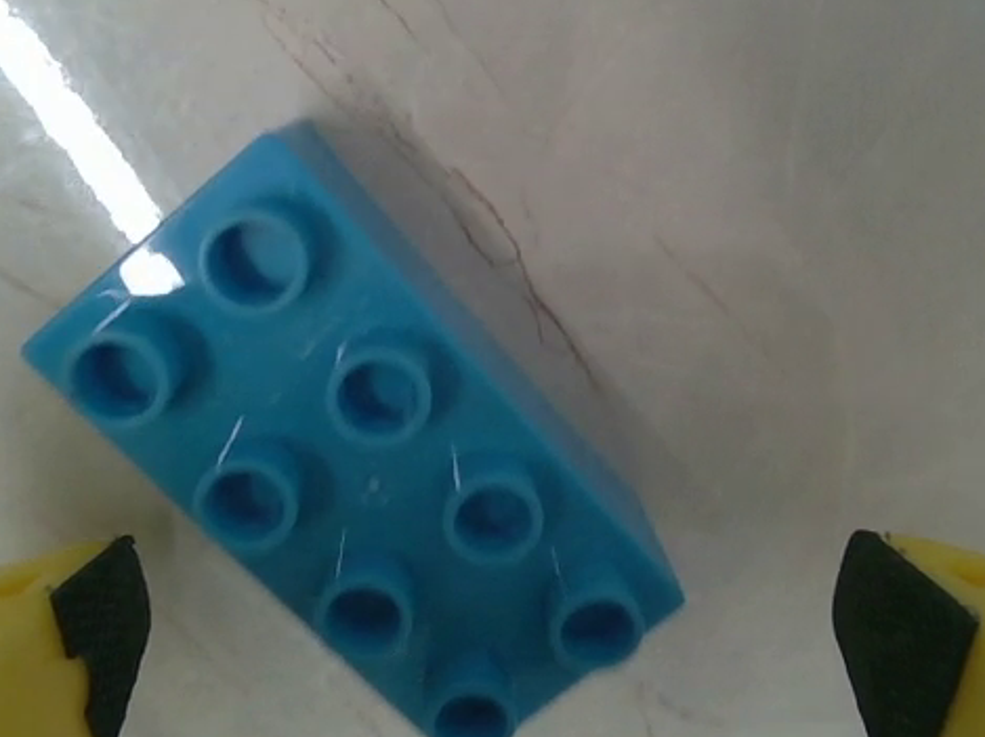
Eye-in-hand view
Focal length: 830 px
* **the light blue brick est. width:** 4 centimeters
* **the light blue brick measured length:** 6 centimeters
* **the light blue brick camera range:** 8 centimeters
